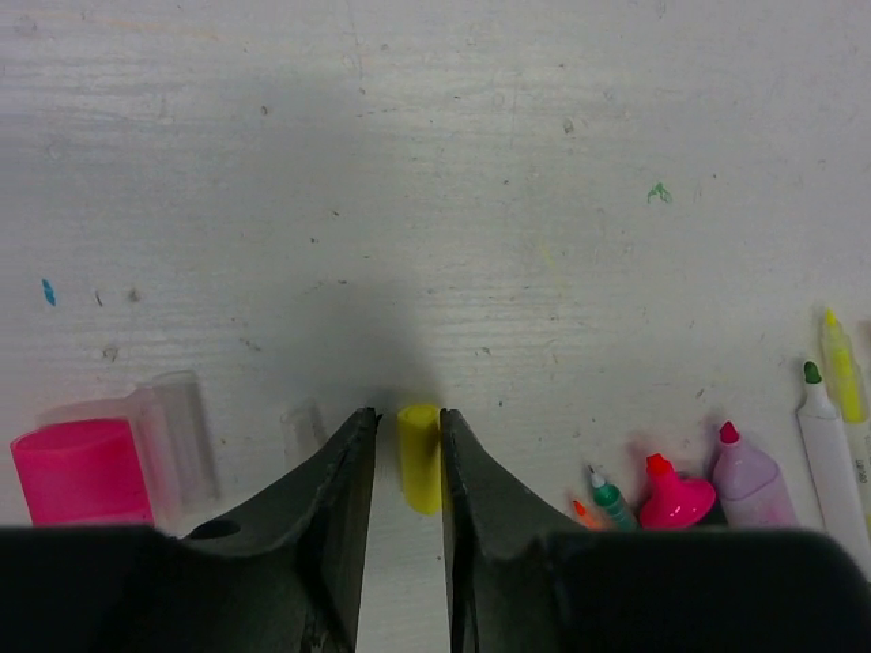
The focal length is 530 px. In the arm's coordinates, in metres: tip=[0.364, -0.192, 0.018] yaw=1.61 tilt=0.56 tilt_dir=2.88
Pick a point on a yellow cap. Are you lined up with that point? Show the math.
Yellow cap: pixel (418, 421)
Where the gripper would land: (414, 418)
Error right in the picture ≈ 0.001 m
Error up in the picture ≈ 0.000 m
Picture right, in the arm's axes = (cos(yaw), sin(yaw)) = (cos(1.61), sin(1.61)) = (-0.039, 0.999)
Picture up, in the arm's axes = (-sin(yaw), cos(yaw)) = (-0.999, -0.039)
Move = error right · picture right + error up · picture up = 0.001 · (-0.039, 0.999) + 0.000 · (-0.999, -0.039) = (0.000, 0.001) m
Goal = tip + move = (0.364, -0.192) + (0.000, 0.001) = (0.364, -0.191) m
Distance to move = √(0.000² + 0.001²) = 0.001 m
Lined up (within 0.02 m)? 0.001 < 0.02, so yes
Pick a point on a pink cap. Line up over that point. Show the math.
Pink cap: pixel (79, 475)
Where the gripper would land: (414, 418)
Error right in the picture ≈ -0.083 m
Error up in the picture ≈ -0.005 m
Picture right, in the arm's axes = (cos(yaw), sin(yaw)) = (cos(1.61), sin(1.61)) = (-0.039, 0.999)
Picture up, in the arm's axes = (-sin(yaw), cos(yaw)) = (-0.999, -0.039)
Move = error right · picture right + error up · picture up = -0.083 · (-0.039, 0.999) + (-0.005) · (-0.999, -0.039) = (0.008, -0.083) m
Goal = tip + move = (0.364, -0.192) + (0.008, -0.083) = (0.372, -0.275) m
Distance to move = √(0.008² + (-0.083)²) = 0.083 m
Lined up to begin with (within 0.02 m)? 0.083 ≥ 0.02, so no
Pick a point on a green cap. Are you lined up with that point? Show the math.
Green cap: pixel (811, 374)
Where the gripper would land: (414, 418)
Error right in the picture ≈ 0.134 m
Error up in the picture ≈ 0.004 m
Picture right, in the arm's axes = (cos(yaw), sin(yaw)) = (cos(1.61), sin(1.61)) = (-0.039, 0.999)
Picture up, in the arm's axes = (-sin(yaw), cos(yaw)) = (-0.999, -0.039)
Move = error right · picture right + error up · picture up = 0.134 · (-0.039, 0.999) + 0.004 · (-0.999, -0.039) = (-0.009, 0.134) m
Goal = tip + move = (0.364, -0.192) + (-0.009, 0.134) = (0.355, -0.058) m
Distance to move = √((-0.009)² + 0.134²) = 0.134 m
Lined up (within 0.02 m)? 0.134 ≥ 0.02, so no
